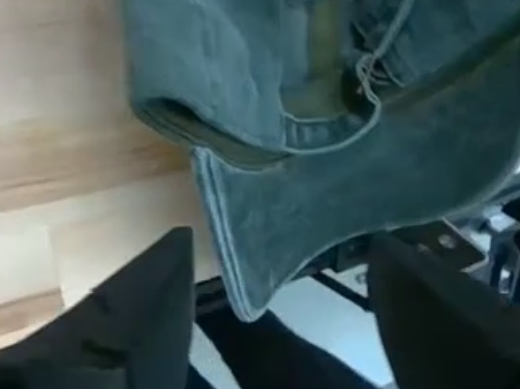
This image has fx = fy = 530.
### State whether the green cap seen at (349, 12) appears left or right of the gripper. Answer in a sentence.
The side of the gripper that the green cap seen at (349, 12) is on is the right.

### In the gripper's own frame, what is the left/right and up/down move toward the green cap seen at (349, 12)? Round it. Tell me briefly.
Shift 4 centimeters to the right and 4 centimeters up.

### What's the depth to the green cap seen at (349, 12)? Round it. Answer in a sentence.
The green cap seen at (349, 12) appears at a camera distance of 24 centimeters.

